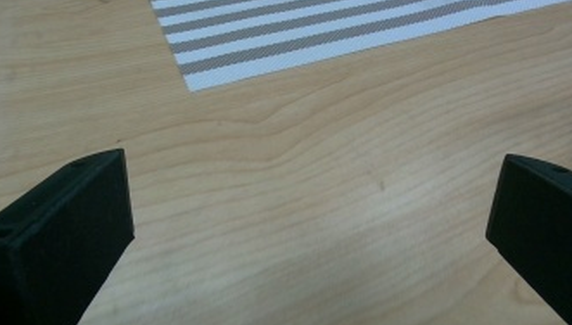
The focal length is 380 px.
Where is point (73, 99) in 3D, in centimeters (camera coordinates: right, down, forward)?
(-11.2, -3.3, 19.2)

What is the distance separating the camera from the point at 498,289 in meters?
0.14

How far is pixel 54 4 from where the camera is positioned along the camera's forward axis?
25.3cm

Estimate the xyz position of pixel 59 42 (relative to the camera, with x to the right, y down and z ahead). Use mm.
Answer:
(-141, -75, 224)

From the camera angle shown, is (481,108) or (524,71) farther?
(524,71)

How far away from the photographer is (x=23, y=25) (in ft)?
0.77

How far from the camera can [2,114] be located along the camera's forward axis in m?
0.18

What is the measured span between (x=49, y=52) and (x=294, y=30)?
151 millimetres

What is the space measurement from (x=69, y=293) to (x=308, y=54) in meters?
0.19

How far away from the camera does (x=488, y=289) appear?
0.449ft

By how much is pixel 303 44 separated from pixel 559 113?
0.474 feet

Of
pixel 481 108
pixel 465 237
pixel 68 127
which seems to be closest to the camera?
pixel 465 237

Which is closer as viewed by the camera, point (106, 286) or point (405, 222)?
point (106, 286)

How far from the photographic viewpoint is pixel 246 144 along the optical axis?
0.18 m

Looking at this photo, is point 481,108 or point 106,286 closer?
point 106,286

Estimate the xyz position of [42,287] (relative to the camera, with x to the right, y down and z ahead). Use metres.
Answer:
(-0.041, 0.021, 0.061)

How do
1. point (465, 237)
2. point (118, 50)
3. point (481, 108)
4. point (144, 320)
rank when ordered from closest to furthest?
point (144, 320)
point (465, 237)
point (481, 108)
point (118, 50)

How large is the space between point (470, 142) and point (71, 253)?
0.574ft

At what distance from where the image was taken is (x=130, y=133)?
17.8 cm

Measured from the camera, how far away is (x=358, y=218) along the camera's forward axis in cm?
15.4

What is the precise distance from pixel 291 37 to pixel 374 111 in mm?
79

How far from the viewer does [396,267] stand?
14.1cm

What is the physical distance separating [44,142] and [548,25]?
31.8 cm
